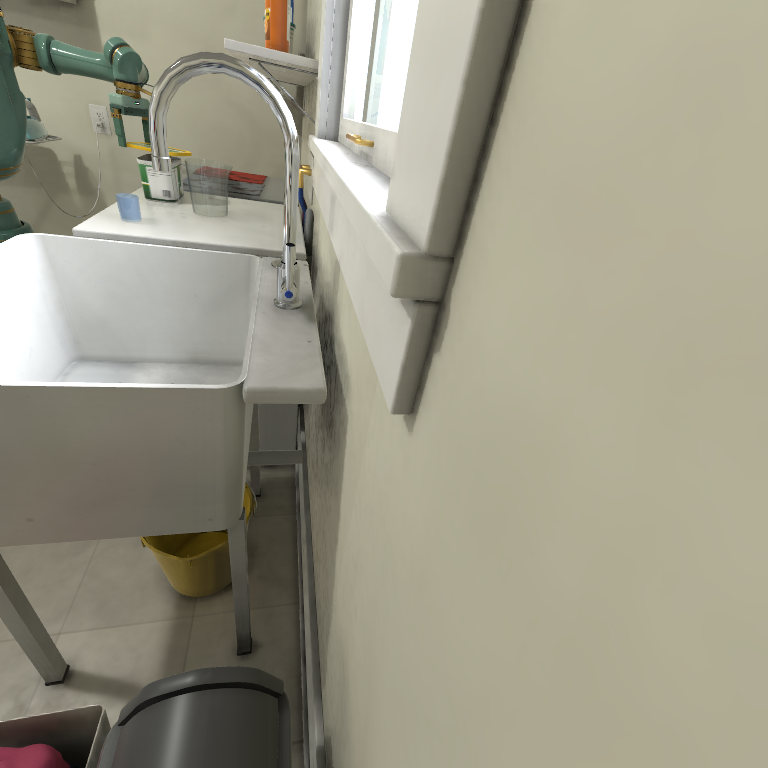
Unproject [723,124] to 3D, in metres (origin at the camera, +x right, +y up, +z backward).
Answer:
(0.079, 0.060, -0.089)

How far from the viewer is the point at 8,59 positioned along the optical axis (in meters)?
1.22

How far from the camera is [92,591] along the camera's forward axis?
105.0 cm

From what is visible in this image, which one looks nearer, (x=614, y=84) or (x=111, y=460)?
(x=614, y=84)

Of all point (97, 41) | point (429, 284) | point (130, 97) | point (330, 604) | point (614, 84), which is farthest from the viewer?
point (97, 41)

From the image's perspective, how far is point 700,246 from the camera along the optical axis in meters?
0.09

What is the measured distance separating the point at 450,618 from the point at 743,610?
0.554ft

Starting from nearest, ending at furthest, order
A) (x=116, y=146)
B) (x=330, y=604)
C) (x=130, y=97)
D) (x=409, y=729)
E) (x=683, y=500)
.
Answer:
(x=683, y=500) < (x=409, y=729) < (x=330, y=604) < (x=130, y=97) < (x=116, y=146)

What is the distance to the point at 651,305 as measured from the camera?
106 millimetres

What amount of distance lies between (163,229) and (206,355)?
13.72 inches

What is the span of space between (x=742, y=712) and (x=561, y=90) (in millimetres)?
189

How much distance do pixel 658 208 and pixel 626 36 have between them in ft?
0.19

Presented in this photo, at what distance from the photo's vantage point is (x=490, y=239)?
0.19m

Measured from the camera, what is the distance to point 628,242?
11.3 cm

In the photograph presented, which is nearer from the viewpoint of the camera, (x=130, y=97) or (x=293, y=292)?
(x=293, y=292)

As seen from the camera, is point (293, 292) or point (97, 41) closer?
point (293, 292)

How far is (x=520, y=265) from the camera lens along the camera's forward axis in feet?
0.54

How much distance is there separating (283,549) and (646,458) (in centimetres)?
130.7

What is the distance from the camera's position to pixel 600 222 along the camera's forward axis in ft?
0.40

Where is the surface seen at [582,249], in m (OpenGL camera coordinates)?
(0.067, 0.046, -0.130)

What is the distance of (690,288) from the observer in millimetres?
96

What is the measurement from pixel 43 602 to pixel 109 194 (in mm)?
2087

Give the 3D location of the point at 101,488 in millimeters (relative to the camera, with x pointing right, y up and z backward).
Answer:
(-423, -156, -574)
